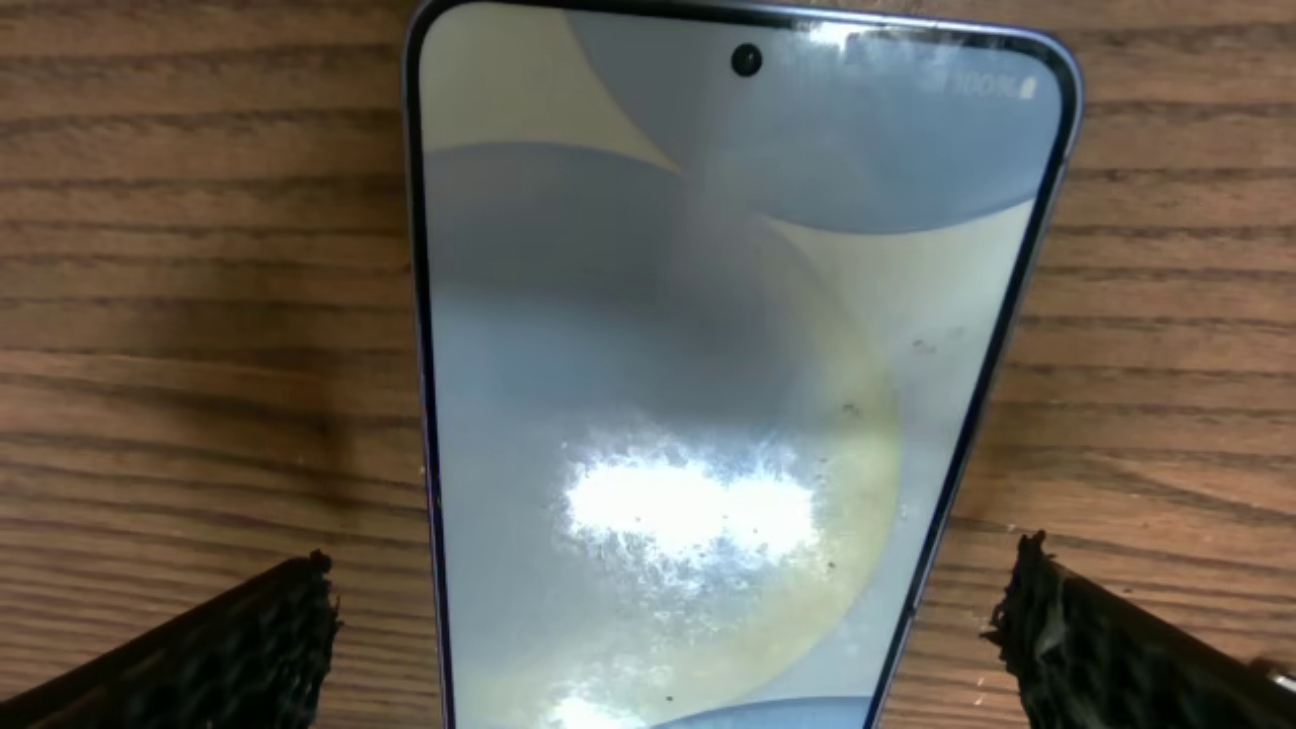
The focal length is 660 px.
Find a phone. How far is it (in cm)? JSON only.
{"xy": [736, 185], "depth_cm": 8.0}
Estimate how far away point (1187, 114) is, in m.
0.082
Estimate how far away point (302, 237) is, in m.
0.089
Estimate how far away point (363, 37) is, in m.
0.079
